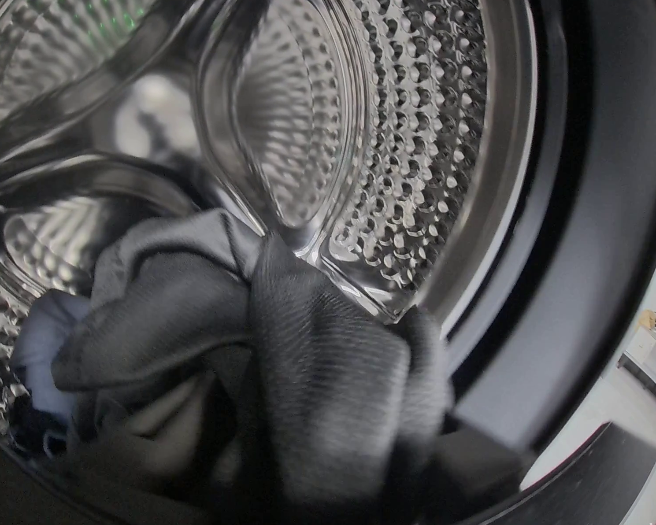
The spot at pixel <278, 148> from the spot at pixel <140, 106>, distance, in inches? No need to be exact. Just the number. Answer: 6
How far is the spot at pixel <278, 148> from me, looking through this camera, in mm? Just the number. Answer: 243
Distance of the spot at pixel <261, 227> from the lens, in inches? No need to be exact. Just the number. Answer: 10
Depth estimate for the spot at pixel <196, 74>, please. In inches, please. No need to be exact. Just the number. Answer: 5
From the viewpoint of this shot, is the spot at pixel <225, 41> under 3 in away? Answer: No
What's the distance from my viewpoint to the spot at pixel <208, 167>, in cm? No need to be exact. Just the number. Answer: 19
